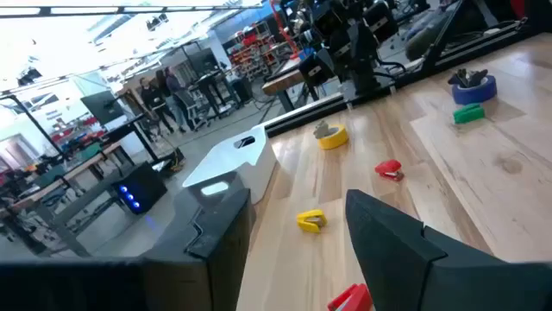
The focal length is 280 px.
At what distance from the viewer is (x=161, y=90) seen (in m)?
4.895

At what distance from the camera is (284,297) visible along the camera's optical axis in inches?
12.13

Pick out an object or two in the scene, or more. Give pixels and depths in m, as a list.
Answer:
- tan tape roll [330,136]: 0.564 m

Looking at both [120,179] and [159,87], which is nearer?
[120,179]

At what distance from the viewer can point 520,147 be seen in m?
0.337

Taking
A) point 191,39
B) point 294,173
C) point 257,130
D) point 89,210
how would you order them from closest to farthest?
point 294,173 < point 257,130 < point 89,210 < point 191,39

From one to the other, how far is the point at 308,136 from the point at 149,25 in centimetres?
512.1

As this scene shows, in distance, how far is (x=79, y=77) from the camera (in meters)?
3.961

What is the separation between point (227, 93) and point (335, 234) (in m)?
5.114

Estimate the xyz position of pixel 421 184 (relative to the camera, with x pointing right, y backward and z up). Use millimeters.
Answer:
(187, -362, -34)

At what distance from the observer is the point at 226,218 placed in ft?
0.255

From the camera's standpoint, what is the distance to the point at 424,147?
0.428m

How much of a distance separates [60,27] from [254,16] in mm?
2929

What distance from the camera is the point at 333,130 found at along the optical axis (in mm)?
604

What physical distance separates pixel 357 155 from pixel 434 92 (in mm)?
234

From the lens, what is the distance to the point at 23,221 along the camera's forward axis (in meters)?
2.918

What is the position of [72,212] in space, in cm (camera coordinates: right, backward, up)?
(-220.7, -296.0, -57.2)

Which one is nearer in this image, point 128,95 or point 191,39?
point 128,95
